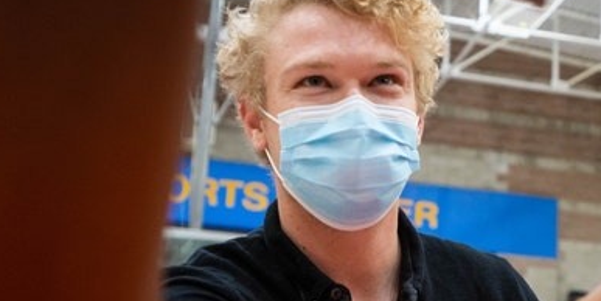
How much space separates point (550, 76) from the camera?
29.4 ft

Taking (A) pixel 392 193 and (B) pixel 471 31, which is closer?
(A) pixel 392 193

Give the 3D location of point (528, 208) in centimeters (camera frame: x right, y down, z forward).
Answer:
(181, 46, 698)

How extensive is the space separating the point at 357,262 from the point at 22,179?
110 centimetres

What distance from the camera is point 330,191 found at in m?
1.48

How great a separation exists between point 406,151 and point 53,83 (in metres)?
1.22

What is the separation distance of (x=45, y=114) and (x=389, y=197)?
1170 mm

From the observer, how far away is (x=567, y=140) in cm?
871

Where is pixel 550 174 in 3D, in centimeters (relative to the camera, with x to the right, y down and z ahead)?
(242, 23, 854)

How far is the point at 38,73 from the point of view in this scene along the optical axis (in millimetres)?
360

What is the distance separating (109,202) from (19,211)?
1.4 inches

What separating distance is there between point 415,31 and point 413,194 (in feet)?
17.8

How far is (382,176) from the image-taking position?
4.91ft

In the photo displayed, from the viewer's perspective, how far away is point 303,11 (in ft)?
4.98

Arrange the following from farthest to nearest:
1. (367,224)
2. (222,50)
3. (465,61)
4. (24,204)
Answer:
1. (465,61)
2. (222,50)
3. (367,224)
4. (24,204)

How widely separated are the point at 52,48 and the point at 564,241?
8.41 meters

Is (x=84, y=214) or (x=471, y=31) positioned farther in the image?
(x=471, y=31)

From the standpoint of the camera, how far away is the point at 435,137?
8308mm

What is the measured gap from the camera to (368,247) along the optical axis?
4.76ft

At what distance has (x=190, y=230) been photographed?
343cm

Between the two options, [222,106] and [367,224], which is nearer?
[367,224]

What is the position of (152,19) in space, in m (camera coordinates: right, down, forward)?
(-0.06, -0.05, 0.38)

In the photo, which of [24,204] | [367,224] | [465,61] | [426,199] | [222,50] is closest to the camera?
[24,204]
